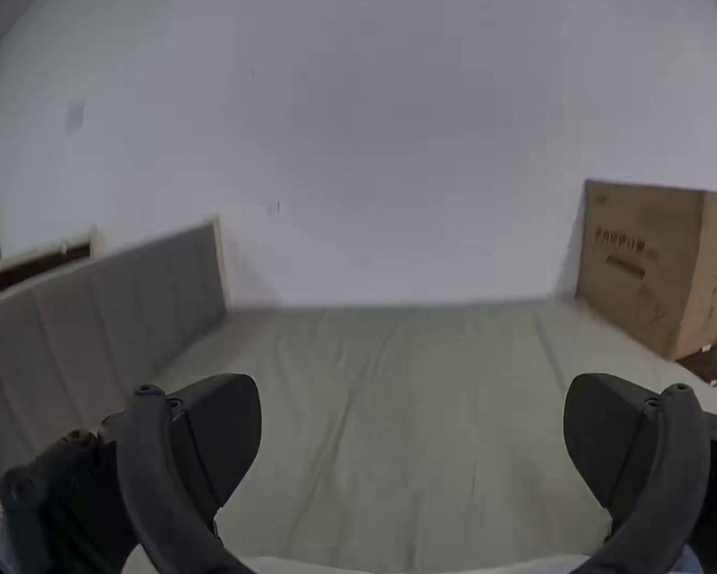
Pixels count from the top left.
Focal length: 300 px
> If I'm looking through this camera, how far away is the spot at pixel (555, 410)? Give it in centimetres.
53.5 centimetres
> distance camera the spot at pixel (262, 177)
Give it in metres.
1.095 metres
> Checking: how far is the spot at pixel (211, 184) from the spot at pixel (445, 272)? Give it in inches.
40.3 inches
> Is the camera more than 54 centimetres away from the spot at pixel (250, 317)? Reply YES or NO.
YES
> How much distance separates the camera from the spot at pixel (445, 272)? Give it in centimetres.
114.0 centimetres
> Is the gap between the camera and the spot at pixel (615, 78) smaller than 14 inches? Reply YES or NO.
NO
